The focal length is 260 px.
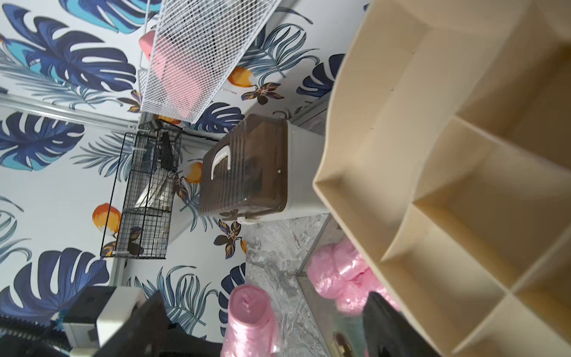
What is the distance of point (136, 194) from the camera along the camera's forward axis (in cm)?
74.2

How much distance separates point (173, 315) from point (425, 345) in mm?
873

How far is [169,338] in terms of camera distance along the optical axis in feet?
0.779

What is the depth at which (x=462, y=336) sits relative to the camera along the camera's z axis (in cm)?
15.2

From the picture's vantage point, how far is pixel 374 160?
22.1 centimetres

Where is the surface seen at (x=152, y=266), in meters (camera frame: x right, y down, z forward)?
(-0.408, 0.249, 0.768)

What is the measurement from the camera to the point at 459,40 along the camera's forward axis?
0.172 m

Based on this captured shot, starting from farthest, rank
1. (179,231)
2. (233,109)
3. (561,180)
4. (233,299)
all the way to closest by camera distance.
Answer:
1. (179,231)
2. (233,109)
3. (233,299)
4. (561,180)

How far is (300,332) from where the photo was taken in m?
0.612

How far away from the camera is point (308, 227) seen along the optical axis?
24.99 inches

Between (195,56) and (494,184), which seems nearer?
(494,184)

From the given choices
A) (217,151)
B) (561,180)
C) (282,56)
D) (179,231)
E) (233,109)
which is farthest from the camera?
(179,231)

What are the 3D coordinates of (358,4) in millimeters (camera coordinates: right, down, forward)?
(125, -283, 439)

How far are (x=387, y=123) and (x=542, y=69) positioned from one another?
94mm

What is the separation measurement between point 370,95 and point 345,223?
0.097 meters

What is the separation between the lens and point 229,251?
3.021ft

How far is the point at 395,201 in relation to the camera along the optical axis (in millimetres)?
201

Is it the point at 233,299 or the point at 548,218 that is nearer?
the point at 548,218

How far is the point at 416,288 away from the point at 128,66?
64.6 centimetres

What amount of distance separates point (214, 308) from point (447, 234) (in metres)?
0.867

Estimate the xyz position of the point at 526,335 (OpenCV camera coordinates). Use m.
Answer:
(0.113, 0.069, 0.134)

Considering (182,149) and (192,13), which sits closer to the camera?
(192,13)

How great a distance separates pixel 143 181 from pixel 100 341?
646mm
